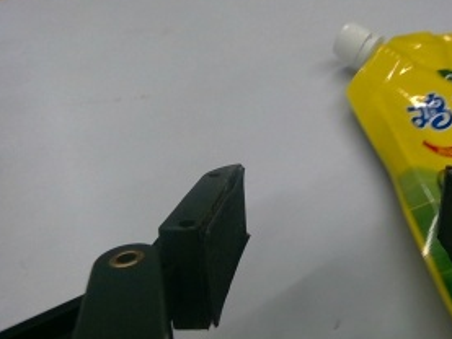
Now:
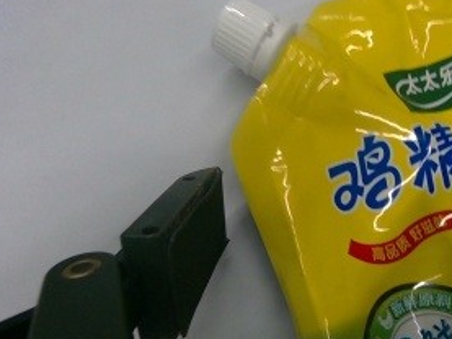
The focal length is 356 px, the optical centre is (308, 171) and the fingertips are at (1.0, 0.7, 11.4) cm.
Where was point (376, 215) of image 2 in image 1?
[439, 133]
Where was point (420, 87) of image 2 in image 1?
out of view
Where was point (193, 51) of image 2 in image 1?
[314, 61]
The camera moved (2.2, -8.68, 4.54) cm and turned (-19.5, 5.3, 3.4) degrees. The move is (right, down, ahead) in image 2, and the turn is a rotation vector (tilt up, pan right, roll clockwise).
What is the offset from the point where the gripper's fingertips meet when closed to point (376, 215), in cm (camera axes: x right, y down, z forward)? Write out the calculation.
Same point in image 1: (439, 133)
Lens distortion: small
Corrected for the turn = (439, 133) rotated by (19.5, -5.3, -3.4) degrees = (408, -4)
Shift in y = -4 - 215 = -219 px
Pixels from centre = -4 - 171 = -175 px
Depth = (focal length · move down - pixels from centre · move ahead) / shift = (356 · (-8.68) - (-175) · 4.54) / (-219) = (-3090.08 - (-794.5)) / (-219) = -2295.58 / (-219) = 10.5 cm
Right of the camera = (x - centre x) · depth / focal length = (376 - 308) · 10.5 / 356 = 2.0 cm
Down from the camera = (y - centre y) · depth / focal length = (215 - 171) · 10.5 / 356 = 1.3 cm
From the fingertips = (right, down, depth) - fingertips = (2.0, 1.3, 10.5) - (1.0, 0.7, 11.4) = (1.0, 0.6, -0.9) cm
If I closed now, would that point be between the fingertips? yes
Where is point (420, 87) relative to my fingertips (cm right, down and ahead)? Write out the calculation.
Same point in image 1: out of view, so can't triangulate
Depth ≈ 12.2 cm
Right of the camera = (x - centre x) · depth / focal length = (420 - 308) · 12.2 / 356 = 3.8 cm
Down from the camera = (y - centre y) · depth / focal length = (87 - 171) · 12.2 / 356 = -2.9 cm
From the fingertips = (right, down, depth) - fingertips = (3.8, -2.9, 12.2) - (1.0, 0.7, 11.4) = (2.8, -3.6, 0.8) cm
If I closed now, would that point be between the fingertips? no
